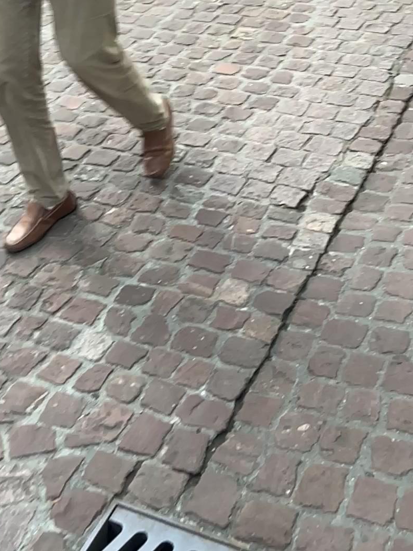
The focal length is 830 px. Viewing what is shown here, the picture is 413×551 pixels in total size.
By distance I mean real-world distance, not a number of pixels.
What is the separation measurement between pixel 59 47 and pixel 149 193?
0.54m

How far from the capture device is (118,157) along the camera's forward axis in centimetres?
269

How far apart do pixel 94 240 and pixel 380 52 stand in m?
1.53

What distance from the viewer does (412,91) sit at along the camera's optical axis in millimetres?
2948

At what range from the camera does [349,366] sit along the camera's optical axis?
6.31 ft

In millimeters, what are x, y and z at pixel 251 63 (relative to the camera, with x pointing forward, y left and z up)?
(3185, -174, 820)

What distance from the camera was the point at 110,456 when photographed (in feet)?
5.87

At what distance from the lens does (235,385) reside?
1920mm

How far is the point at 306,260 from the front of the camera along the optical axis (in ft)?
7.36

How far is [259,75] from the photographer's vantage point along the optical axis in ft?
10.2

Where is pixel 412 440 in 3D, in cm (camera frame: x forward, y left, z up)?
(173, -42, -34)

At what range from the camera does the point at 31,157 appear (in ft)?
7.72

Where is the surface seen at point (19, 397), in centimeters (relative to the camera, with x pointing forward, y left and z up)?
(192, 42, -28)

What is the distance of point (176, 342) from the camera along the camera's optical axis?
2039 mm
